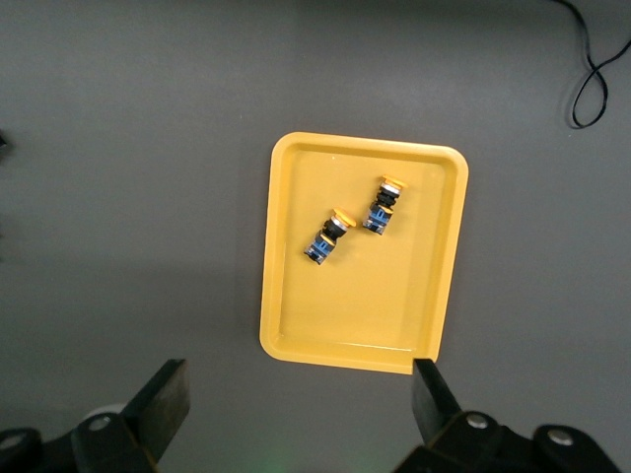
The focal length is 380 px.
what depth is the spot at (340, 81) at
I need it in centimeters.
Depth: 51.9 centimeters.
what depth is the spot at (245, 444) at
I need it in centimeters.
Depth: 63.7 centimeters.
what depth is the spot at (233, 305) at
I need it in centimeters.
Depth: 59.1 centimeters.
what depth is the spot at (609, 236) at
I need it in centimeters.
Depth: 53.7 centimeters.
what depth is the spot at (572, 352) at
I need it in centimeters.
Depth: 57.3 centimeters.
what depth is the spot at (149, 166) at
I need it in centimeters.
Depth: 55.7 centimeters.
